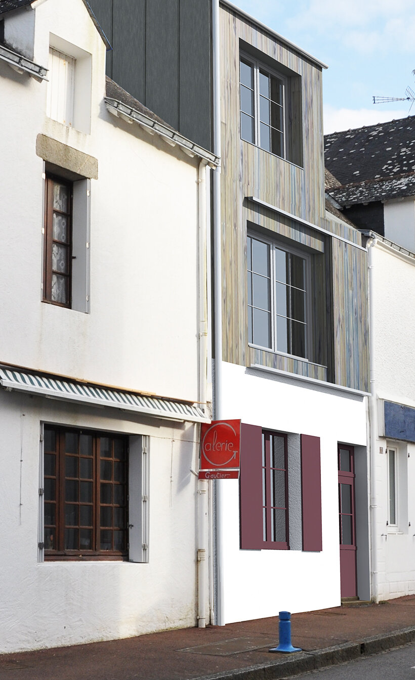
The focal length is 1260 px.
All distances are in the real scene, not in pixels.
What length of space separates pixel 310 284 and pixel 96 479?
20.3 ft

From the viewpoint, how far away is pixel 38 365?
42.8ft

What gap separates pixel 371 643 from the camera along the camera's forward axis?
545 inches

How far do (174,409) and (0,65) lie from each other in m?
4.53

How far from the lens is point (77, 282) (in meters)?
14.0

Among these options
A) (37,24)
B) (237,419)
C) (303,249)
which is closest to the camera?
(37,24)

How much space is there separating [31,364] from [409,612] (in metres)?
7.43

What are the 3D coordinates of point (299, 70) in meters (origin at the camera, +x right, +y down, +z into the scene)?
(1.39, -4.07, 18.79)

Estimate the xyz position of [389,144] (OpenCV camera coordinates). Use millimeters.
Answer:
(3761, -4038, 25808)

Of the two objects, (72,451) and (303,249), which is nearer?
(72,451)

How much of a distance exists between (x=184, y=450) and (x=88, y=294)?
2.67m

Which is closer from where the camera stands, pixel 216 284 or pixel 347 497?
pixel 216 284

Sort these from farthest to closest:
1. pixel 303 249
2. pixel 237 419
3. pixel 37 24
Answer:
pixel 303 249 > pixel 237 419 > pixel 37 24

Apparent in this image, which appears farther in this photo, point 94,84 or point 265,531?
point 265,531

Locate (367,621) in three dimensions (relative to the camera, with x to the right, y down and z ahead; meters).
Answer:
(2.04, 3.58, 16.27)

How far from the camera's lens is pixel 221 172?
54.5ft

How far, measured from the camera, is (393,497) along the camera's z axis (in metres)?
21.6

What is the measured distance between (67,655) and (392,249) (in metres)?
10.7

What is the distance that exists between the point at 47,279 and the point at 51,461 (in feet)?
6.38

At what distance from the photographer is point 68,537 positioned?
13.6m

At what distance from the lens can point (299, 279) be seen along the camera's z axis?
62.4 ft

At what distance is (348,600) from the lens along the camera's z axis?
19568 millimetres

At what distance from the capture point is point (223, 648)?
13.0 metres
